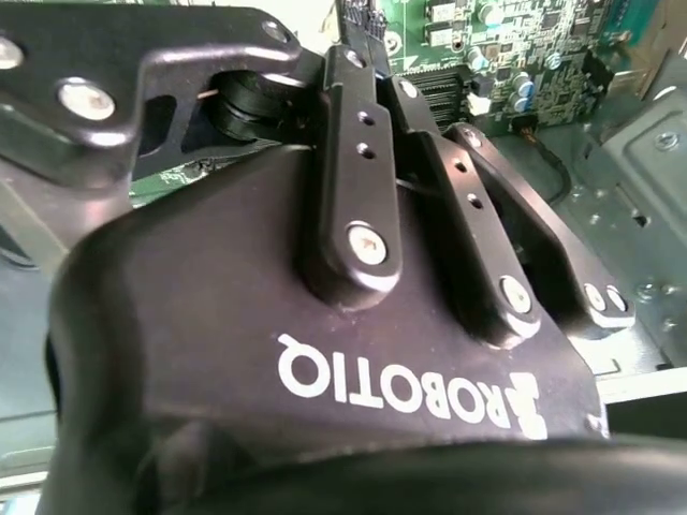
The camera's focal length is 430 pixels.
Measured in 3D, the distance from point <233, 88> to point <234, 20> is 16 millimeters.
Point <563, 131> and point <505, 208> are 158 millimeters apart.
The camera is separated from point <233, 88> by 114 millimeters.
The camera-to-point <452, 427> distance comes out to 68 millimeters.
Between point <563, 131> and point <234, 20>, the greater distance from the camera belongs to point <563, 131>.
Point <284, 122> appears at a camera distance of 125 millimeters.
